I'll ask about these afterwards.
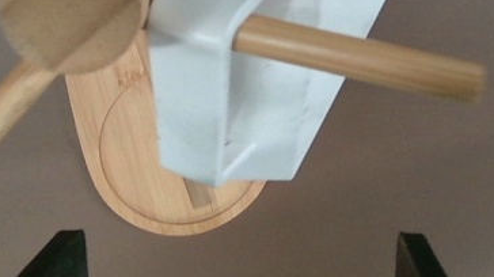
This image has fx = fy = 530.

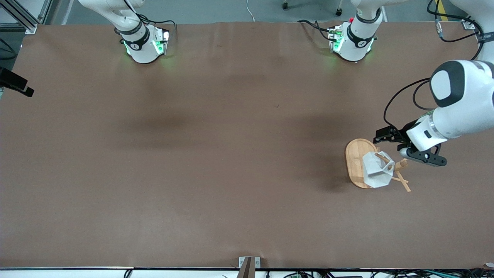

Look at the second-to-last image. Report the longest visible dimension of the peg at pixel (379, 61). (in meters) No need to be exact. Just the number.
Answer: 0.05
